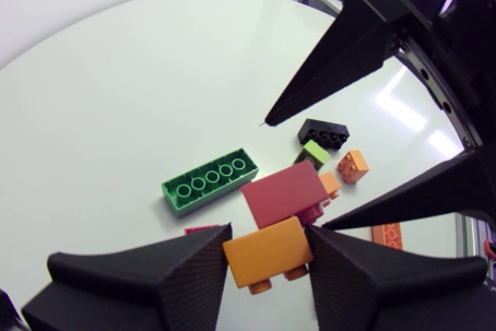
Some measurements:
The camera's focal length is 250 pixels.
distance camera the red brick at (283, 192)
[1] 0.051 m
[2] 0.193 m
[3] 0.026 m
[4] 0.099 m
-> 4
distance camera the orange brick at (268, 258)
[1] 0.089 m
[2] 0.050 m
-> 1
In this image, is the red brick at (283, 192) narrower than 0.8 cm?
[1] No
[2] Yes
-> 1
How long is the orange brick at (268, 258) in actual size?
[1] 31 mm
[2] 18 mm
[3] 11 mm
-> 1
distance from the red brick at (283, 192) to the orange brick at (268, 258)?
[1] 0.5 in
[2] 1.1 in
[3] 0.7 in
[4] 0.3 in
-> 2
